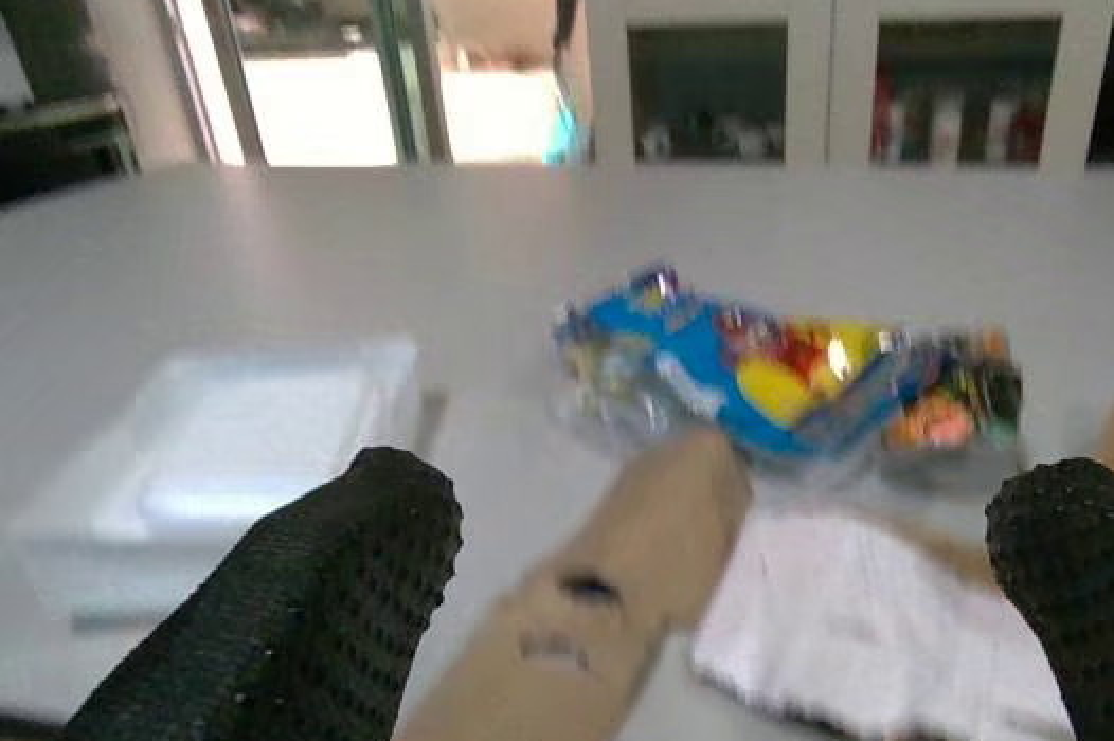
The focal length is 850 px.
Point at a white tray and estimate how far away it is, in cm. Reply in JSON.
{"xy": [227, 437], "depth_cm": 28.3}
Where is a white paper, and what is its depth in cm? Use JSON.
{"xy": [835, 623], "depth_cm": 21.5}
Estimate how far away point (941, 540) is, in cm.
24.8
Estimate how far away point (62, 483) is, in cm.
25.6
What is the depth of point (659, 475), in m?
0.279
